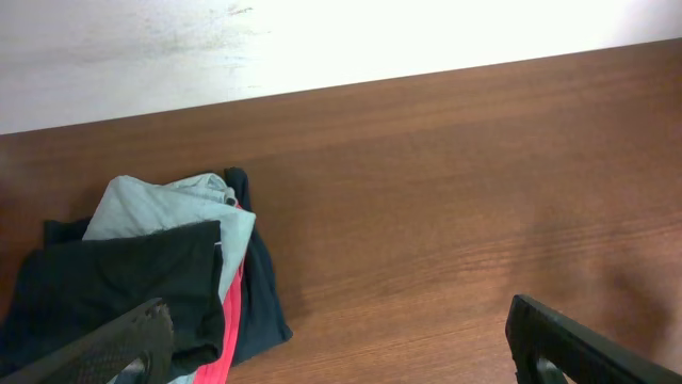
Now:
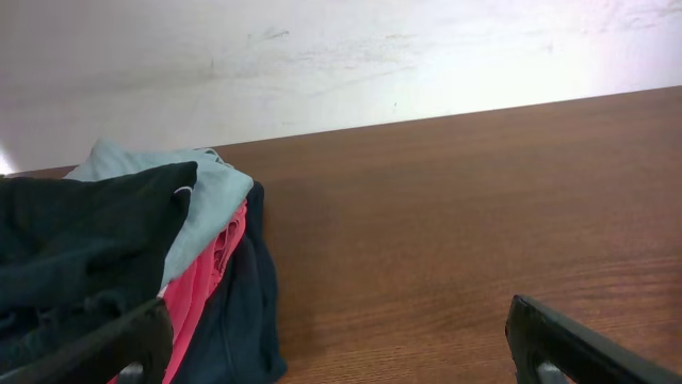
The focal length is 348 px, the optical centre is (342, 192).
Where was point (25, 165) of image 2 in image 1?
out of view
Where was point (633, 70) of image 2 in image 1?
[559, 39]
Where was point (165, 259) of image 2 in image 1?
[219, 295]
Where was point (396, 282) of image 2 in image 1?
[354, 260]
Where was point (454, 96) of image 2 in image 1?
[406, 61]
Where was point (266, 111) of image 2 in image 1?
[233, 77]
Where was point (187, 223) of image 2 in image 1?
[223, 266]
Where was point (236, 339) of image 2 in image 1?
[261, 323]
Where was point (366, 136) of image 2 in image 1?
[326, 102]
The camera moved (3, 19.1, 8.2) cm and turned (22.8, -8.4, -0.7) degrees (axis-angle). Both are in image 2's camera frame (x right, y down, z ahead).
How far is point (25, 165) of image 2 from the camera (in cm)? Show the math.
Same point in image 1: out of view, so can't triangulate
Estimated depth: about 60.2 cm
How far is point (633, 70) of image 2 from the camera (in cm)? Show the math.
Same point in image 1: (559, 39)
Lens distortion: small
Without the rotation = (559, 39) rotated by (-22.8, 8.4, 0.7) degrees = (614, 182)
Disparity in y = 182 - 70 = 112 px
Pixels from centre = 182 - 192 = -10 px
Depth = (focal length * move down - pixels from centre * move ahead) / disparity = (348 * 19.1 - (-10) * 8.2) / 112 = (6646.8 - (-82)) / 112 = 6728.8 / 112 = 60.1 cm
